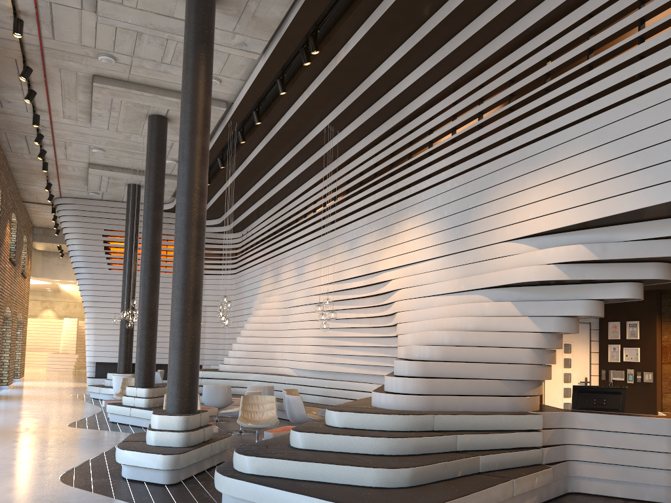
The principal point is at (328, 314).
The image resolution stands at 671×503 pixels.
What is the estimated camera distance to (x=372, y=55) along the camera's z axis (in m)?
8.29

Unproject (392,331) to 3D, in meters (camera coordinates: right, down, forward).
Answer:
(1.11, 0.31, 10.08)

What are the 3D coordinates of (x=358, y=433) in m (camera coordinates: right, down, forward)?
(0.29, 1.15, 5.58)

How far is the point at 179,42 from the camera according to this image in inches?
347

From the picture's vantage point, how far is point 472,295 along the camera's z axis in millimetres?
7317

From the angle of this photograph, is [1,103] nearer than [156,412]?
No

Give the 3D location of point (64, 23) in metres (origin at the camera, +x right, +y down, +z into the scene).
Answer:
(-3.84, -4.22, 8.40)

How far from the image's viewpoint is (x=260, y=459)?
520 cm

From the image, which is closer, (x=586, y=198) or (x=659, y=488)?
(x=586, y=198)

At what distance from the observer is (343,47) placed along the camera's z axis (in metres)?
8.41

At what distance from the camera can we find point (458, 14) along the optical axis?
6.91 meters

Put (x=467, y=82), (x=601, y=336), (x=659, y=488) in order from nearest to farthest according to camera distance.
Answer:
(x=659, y=488), (x=467, y=82), (x=601, y=336)

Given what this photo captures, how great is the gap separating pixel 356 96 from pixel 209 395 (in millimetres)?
6278

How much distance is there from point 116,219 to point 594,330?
598 inches

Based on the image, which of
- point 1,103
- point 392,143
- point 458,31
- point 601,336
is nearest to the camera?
point 458,31

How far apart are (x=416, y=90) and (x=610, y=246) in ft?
13.5

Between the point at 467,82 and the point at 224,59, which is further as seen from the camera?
the point at 224,59

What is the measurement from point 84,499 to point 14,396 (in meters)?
11.8

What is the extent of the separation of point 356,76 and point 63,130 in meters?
7.22

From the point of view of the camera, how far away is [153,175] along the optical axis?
36.7 ft

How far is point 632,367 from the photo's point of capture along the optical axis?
8470 mm

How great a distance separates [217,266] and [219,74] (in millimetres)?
10071

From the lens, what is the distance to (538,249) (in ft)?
21.2
